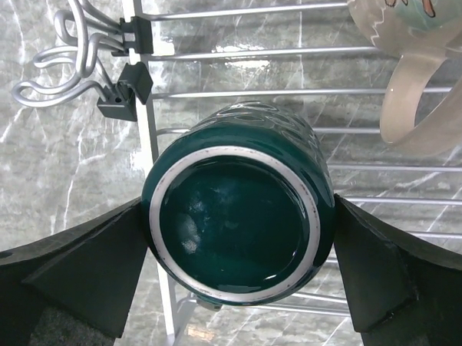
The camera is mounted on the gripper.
Q1. After a quarter turn clockwise, is the glossy dark teal ceramic mug at 238,199 below or above the cream mug at 425,24?
A1. above

Q2. If the cream mug at 425,24 and the glossy dark teal ceramic mug at 238,199 exchange spots in this image, where does the cream mug at 425,24 sit relative to the glossy dark teal ceramic mug at 238,199, right or left?
A2. left

